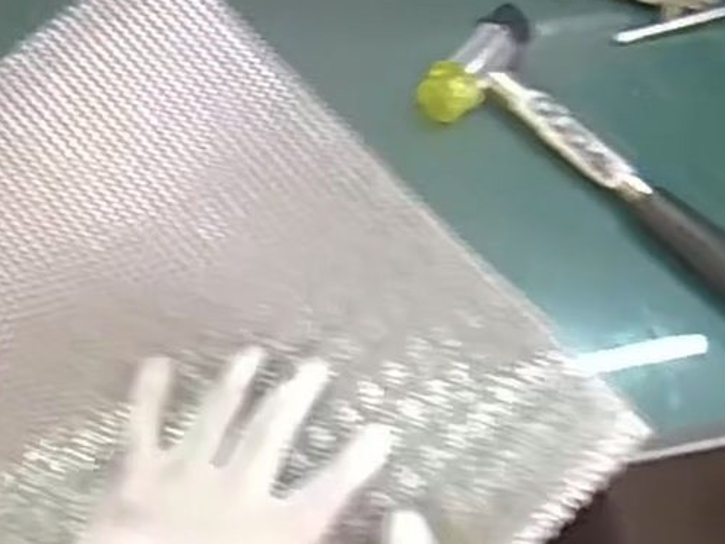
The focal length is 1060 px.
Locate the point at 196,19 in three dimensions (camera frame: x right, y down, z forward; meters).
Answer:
(-0.082, -0.121, 0.518)

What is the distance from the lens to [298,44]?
32.86 inches

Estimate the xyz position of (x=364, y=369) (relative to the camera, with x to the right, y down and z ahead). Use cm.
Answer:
(0.0, 4.4, 47.5)

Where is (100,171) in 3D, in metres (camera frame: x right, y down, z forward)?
(-0.127, -0.048, 0.504)

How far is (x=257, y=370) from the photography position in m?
0.450

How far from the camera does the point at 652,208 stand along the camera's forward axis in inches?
20.10

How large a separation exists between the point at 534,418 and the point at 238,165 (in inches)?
7.14

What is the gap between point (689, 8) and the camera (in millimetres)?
547

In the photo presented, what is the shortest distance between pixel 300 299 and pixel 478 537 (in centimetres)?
13.3

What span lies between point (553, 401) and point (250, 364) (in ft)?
0.454

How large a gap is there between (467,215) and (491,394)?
101 millimetres

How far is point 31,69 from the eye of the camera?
503 millimetres

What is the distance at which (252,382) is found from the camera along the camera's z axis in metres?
0.448

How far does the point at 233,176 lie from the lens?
0.511 m

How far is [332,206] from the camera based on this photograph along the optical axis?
0.505 metres

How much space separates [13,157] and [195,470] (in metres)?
0.180

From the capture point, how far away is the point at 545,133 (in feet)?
1.677

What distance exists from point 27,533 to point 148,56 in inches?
9.11
